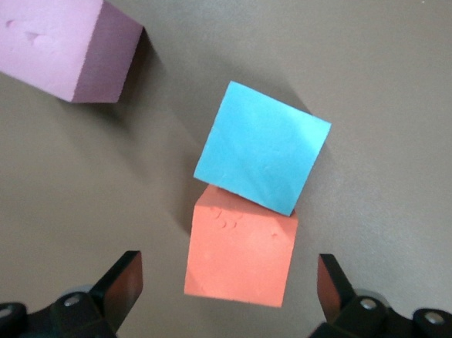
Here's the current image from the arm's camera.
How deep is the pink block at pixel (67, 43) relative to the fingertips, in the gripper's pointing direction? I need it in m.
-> 0.009 meters
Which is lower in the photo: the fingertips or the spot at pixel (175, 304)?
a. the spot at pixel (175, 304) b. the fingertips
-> a. the spot at pixel (175, 304)
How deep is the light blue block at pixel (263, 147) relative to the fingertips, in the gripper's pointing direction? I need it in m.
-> 0.009 meters
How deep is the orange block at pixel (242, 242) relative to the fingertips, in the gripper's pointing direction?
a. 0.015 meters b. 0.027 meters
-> a. 0.015 meters
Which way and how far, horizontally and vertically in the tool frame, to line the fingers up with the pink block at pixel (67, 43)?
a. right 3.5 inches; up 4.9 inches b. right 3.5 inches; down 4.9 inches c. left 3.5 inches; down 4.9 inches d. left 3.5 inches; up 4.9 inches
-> d. left 3.5 inches; up 4.9 inches
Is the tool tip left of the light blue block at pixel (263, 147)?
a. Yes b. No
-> a. Yes
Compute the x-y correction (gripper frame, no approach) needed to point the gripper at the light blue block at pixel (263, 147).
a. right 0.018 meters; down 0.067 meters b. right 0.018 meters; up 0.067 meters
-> b. right 0.018 meters; up 0.067 meters
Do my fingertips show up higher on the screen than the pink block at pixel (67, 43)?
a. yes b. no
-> b. no
